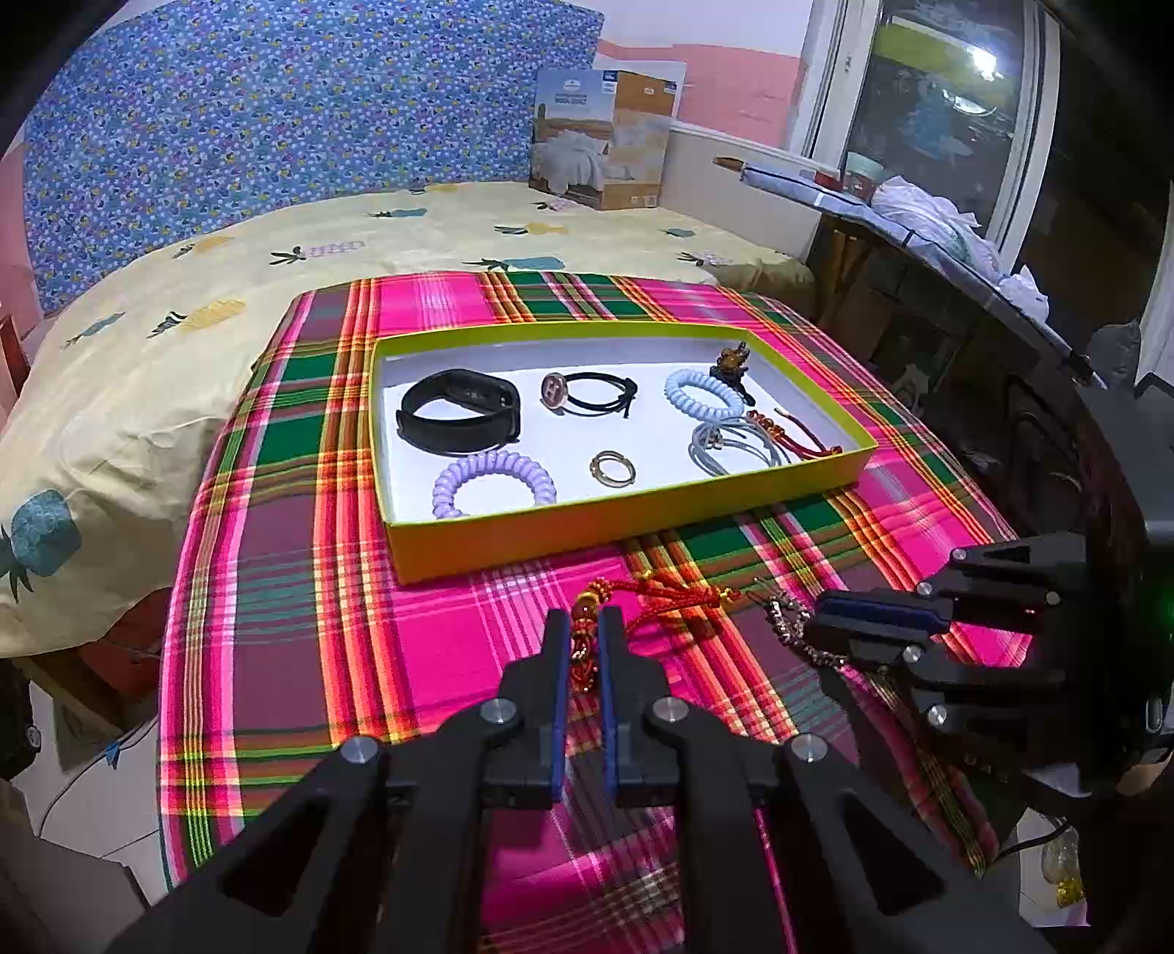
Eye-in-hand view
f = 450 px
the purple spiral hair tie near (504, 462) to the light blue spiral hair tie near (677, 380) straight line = 146 mm
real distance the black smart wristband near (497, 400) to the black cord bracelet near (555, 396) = 34 mm
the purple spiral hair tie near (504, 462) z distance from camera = 209 mm
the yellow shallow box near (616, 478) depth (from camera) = 222 mm
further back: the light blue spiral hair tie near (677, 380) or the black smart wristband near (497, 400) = the light blue spiral hair tie
